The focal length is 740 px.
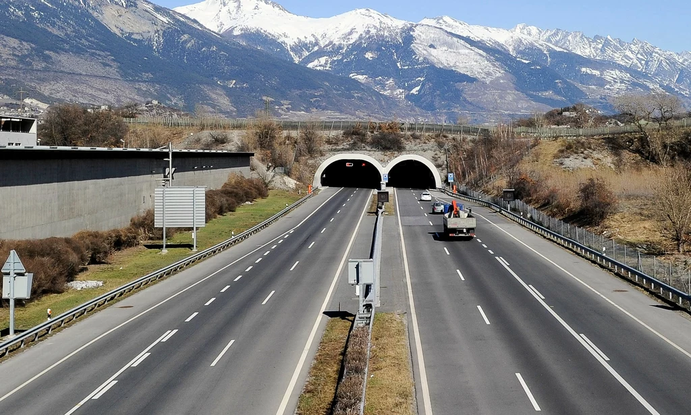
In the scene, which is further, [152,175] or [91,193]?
[152,175]

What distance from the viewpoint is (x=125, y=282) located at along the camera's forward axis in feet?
137

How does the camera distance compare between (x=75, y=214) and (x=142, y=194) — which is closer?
(x=75, y=214)

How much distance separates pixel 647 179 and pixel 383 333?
60928 millimetres

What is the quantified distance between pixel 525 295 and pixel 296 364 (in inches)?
590

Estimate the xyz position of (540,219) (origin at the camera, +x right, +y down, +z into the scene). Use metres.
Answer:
(17.75, 1.11, 67.06)

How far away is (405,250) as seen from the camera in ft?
170

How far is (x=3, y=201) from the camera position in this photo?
137ft

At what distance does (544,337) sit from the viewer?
2714cm

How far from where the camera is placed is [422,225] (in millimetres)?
68062

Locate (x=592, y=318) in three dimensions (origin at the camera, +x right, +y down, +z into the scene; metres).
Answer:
(10.17, 4.56, 30.33)

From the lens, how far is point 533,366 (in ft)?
77.0

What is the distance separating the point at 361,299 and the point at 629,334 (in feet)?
33.7

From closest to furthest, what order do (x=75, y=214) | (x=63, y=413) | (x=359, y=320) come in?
(x=63, y=413), (x=359, y=320), (x=75, y=214)

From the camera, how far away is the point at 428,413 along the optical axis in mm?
19391

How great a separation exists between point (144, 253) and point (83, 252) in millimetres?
8179

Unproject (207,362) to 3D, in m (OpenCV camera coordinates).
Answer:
(-4.61, 5.16, 24.56)

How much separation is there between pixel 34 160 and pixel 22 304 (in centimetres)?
1297

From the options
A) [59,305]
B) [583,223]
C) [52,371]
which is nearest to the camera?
[52,371]

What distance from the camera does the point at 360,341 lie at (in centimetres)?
2564

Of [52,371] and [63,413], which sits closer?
[63,413]

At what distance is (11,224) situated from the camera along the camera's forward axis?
139ft

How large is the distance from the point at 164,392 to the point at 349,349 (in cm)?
619
